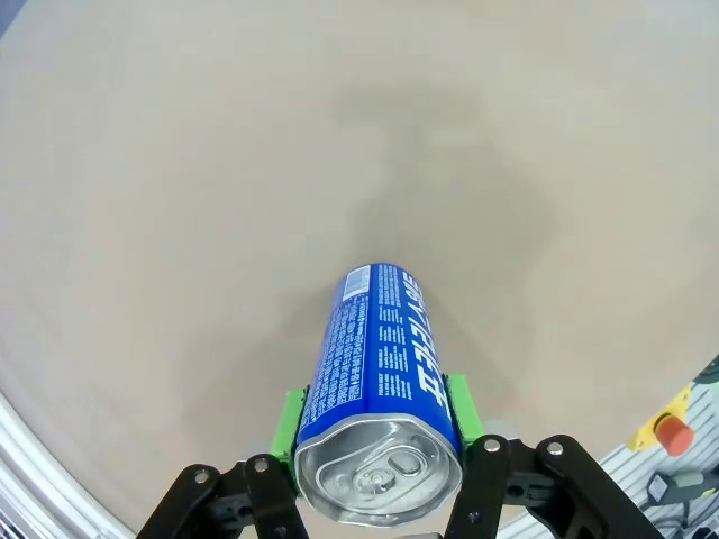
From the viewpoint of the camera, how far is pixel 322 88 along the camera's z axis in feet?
0.69

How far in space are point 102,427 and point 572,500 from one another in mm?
335

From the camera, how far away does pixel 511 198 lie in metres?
0.22

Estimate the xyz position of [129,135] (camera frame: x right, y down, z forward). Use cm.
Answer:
(-14.4, -8.9, 21.8)

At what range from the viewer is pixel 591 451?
0.26 m

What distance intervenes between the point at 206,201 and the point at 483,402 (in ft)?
0.71

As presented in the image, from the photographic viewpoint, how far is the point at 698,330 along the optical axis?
23.7 cm

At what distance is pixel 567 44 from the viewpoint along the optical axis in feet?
0.64

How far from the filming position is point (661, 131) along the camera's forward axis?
205 mm

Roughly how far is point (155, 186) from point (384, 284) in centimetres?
15.5

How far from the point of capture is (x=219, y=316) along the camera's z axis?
245 mm

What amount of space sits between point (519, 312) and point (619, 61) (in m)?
0.18

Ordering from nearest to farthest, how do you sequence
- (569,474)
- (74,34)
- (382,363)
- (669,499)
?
1. (569,474)
2. (382,363)
3. (74,34)
4. (669,499)

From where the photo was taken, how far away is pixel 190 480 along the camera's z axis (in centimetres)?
9.2

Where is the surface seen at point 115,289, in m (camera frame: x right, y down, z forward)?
(-0.166, 0.009, 0.244)

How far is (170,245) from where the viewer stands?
0.771ft

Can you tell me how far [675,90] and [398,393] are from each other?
272mm

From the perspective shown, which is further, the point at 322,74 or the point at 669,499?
the point at 669,499

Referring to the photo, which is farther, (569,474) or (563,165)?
(563,165)

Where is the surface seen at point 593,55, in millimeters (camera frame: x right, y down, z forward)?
(144, -136, 196)

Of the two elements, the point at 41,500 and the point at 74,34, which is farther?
the point at 41,500

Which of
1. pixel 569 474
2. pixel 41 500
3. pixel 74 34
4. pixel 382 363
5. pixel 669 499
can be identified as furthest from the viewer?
pixel 669 499

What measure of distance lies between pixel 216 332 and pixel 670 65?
0.36 meters
